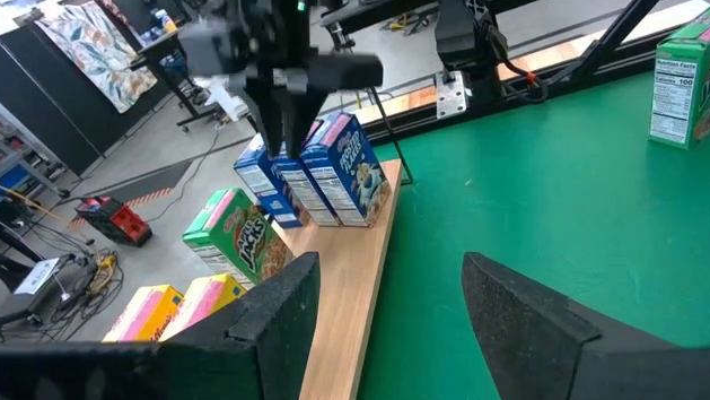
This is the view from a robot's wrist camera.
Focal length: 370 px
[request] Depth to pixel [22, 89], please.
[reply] ~4111 millimeters
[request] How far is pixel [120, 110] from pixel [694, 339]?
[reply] ~6038 millimeters
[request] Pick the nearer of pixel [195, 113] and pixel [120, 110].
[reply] pixel [195, 113]
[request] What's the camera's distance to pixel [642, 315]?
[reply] ~302 millimeters
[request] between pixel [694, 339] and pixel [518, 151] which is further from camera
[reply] pixel [518, 151]
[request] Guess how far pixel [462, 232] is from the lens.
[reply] ~448 millimeters
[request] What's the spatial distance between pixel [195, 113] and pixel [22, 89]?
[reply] ~1964 millimeters
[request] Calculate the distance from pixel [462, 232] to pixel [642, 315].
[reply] ~193 millimeters
